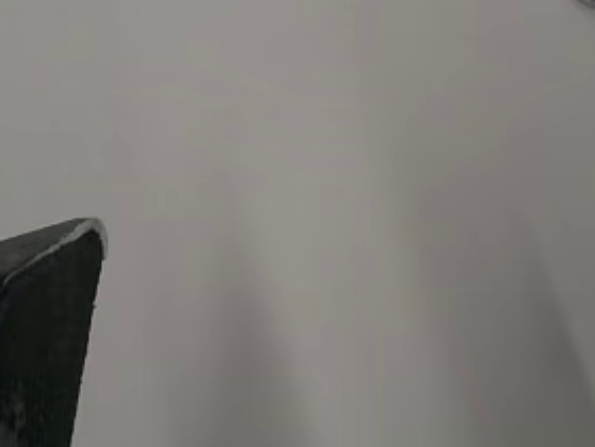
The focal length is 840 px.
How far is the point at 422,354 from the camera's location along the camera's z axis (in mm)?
140

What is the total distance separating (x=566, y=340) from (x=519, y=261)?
15 millimetres

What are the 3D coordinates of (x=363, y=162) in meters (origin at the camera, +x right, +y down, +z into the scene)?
(0.012, -0.011, 0.155)

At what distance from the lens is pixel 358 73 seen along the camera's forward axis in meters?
0.161

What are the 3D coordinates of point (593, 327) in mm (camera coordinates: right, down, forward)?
(48, 17, 135)

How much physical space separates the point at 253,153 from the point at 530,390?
0.066m

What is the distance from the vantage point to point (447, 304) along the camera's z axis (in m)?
0.142

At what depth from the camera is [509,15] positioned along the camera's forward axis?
15.9cm

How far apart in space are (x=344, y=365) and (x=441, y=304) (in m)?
0.019

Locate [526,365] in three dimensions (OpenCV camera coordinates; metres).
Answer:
(0.037, 0.023, 0.135)

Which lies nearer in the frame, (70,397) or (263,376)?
(70,397)

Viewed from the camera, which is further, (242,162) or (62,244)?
(242,162)

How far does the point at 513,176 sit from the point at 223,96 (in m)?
0.059

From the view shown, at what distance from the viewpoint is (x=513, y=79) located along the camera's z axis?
154 millimetres

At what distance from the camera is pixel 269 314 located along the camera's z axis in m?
0.149

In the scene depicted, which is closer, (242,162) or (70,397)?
(70,397)

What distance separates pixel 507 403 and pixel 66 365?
7.5 cm

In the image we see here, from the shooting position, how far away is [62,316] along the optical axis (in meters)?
0.088

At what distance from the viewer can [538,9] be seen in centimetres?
15.8

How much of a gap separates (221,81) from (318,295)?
0.050m

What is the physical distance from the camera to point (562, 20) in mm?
156
